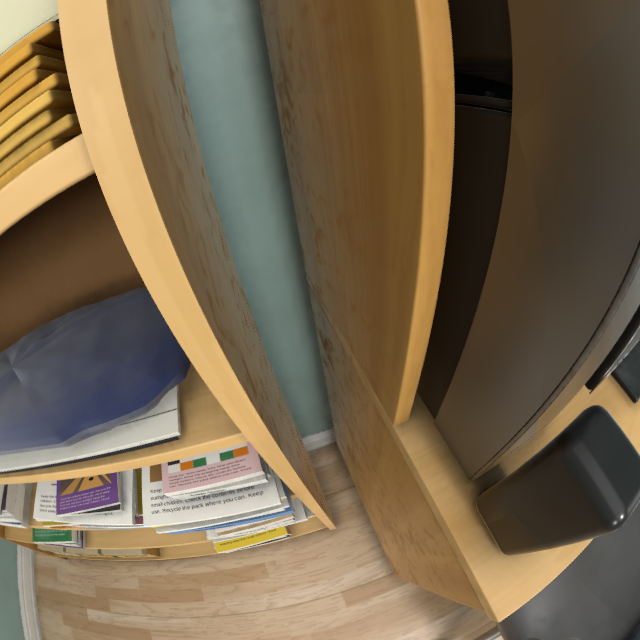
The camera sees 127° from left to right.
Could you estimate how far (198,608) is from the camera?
536 millimetres

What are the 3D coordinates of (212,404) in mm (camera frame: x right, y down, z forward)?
(-97, 76, 239)

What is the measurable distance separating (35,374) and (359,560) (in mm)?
929

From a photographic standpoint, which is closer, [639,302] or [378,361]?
[639,302]

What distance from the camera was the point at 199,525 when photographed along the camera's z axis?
0.302 metres

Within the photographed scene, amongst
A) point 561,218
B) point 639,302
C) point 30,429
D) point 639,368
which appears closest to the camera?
point 561,218

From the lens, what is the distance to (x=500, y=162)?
0.105 m

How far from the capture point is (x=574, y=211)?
0.077 metres

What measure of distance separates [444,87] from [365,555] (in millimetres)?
1017

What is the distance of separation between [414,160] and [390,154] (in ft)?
0.070

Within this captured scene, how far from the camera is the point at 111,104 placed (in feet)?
0.199

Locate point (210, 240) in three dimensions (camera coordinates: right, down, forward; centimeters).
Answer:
(-9.2, -6.7, 22.3)

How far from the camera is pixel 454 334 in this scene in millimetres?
196

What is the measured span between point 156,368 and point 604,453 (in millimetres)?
310

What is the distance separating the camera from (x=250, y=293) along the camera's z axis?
0.507 m

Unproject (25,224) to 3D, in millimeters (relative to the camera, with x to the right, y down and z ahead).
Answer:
(-441, -143, 250)

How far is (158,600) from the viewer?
53.5 centimetres

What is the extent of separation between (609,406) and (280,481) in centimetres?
44.6

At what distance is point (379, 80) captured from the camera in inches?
4.17

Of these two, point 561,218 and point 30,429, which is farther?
point 30,429

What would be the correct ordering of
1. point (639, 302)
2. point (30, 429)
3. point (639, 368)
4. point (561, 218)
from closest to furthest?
point (561, 218), point (639, 302), point (30, 429), point (639, 368)

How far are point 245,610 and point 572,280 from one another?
108.4cm

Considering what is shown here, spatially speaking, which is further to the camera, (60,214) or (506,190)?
(60,214)
